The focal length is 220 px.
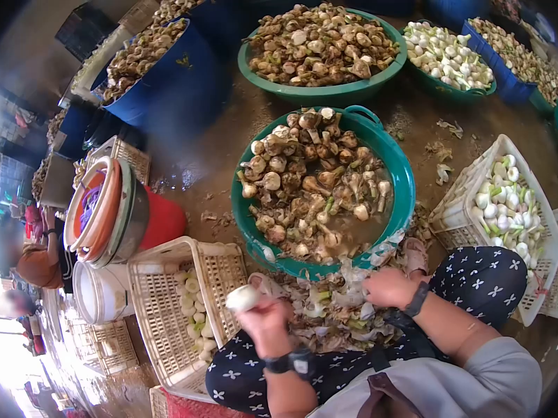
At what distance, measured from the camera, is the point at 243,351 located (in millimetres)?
396

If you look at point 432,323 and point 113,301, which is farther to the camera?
point 113,301

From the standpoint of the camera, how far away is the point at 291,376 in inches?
11.37

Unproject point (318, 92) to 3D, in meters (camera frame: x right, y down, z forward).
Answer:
(0.136, -0.400, 0.645)

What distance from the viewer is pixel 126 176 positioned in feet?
1.724

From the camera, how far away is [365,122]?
2.013ft

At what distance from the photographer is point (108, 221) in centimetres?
45.0

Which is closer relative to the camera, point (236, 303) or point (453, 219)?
point (236, 303)

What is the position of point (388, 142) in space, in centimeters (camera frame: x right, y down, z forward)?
(34.4, -21.0, 58.6)

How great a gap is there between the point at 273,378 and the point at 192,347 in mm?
648

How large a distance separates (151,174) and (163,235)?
539 mm

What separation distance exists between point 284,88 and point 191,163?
57.1 cm

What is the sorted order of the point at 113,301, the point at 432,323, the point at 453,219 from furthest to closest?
the point at 113,301, the point at 453,219, the point at 432,323

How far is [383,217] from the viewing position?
0.620m

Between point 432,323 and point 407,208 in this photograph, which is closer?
point 432,323

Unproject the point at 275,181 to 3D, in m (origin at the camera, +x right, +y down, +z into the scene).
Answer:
(-0.010, -0.081, 0.629)

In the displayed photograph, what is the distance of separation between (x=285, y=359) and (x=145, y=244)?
689 millimetres

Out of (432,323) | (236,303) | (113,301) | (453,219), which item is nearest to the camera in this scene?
(432,323)

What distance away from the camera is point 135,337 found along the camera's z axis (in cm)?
94.7

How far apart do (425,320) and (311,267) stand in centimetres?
37.5

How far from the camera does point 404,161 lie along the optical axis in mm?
556

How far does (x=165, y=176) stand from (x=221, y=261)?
64.4cm

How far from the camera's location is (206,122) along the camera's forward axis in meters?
1.004
